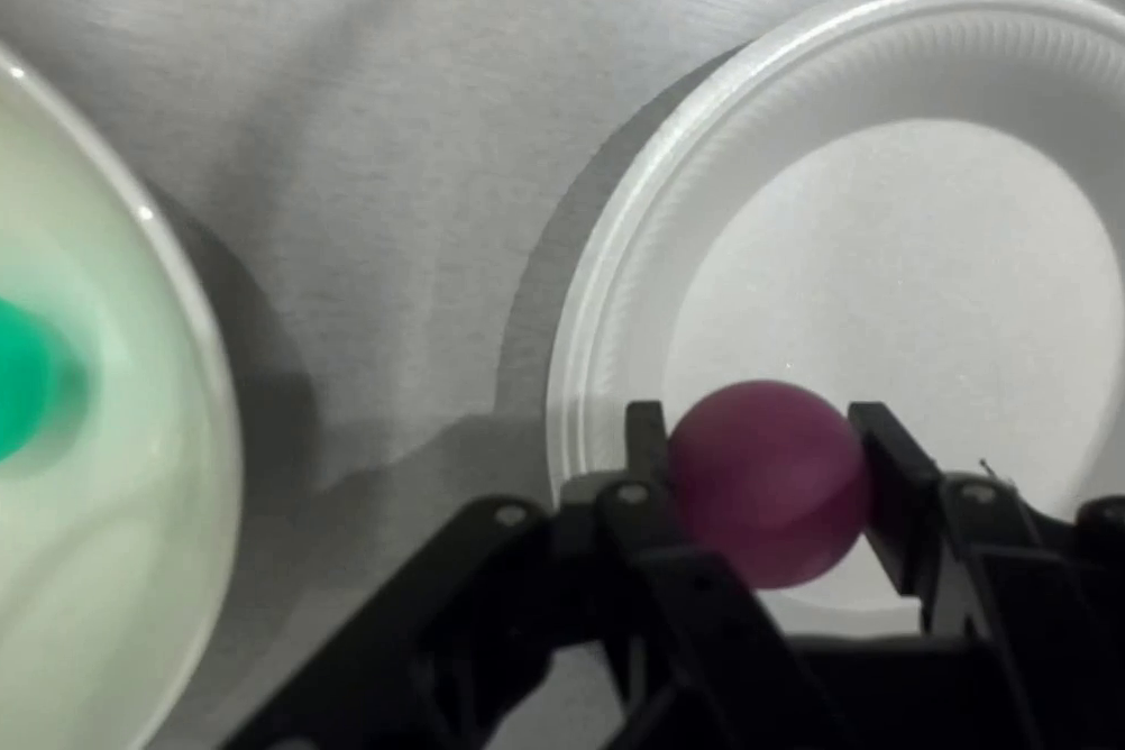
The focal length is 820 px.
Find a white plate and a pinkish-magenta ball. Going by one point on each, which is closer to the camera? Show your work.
White plate: pixel (923, 234), depth ≈ 23.9 cm
Pinkish-magenta ball: pixel (766, 485), depth ≈ 14.0 cm
Compare the depths: 14.0 < 23.9
Closer to the camera: pinkish-magenta ball
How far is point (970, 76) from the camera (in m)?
0.222
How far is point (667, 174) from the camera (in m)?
0.202
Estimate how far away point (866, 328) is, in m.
0.242
